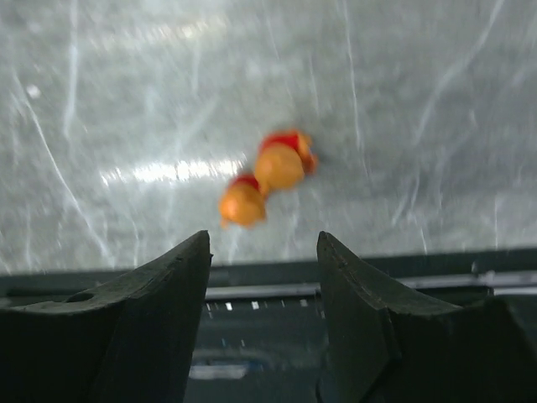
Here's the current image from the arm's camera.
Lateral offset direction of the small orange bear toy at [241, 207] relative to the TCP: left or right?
left
